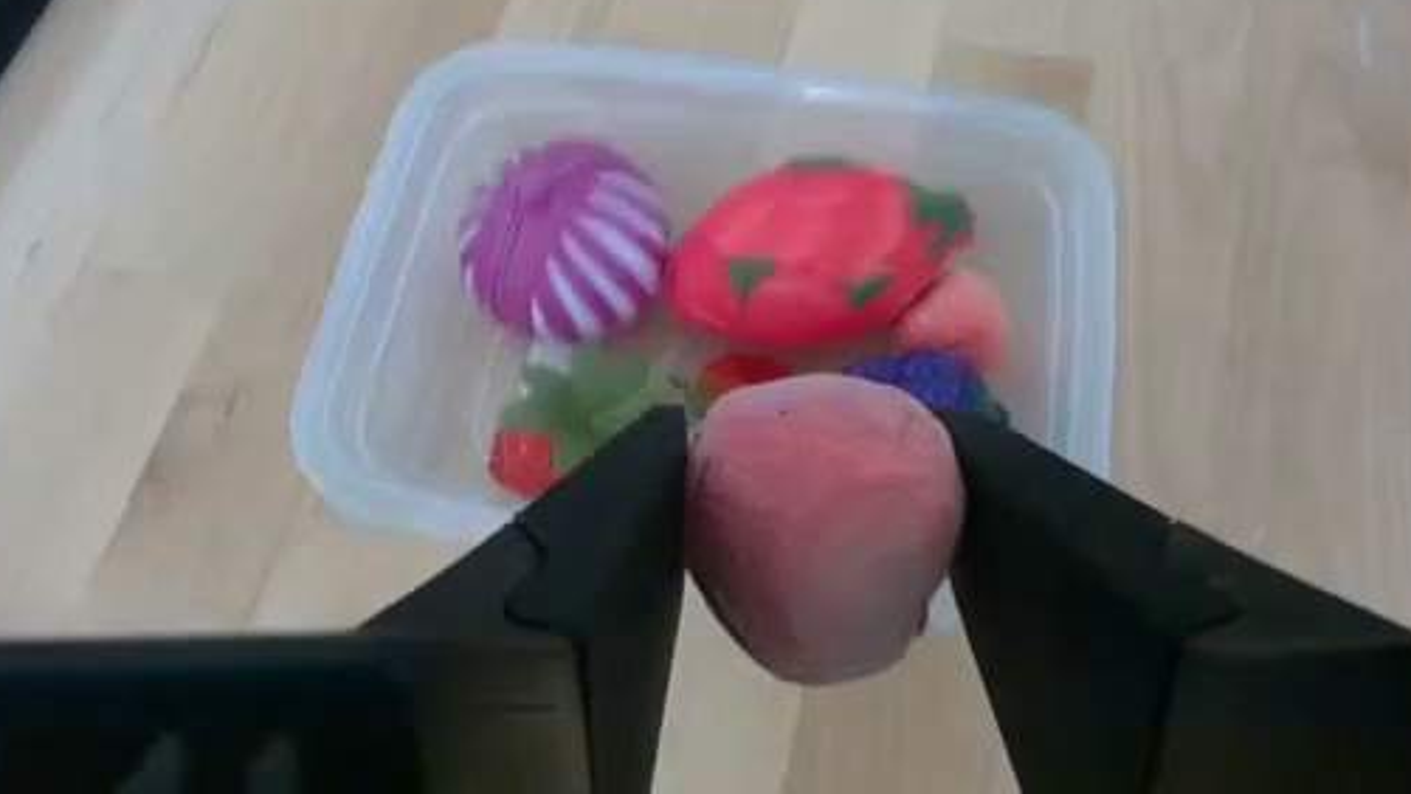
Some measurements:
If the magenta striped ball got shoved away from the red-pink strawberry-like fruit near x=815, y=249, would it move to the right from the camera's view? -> no
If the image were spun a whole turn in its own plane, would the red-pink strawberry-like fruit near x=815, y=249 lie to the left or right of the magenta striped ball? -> right
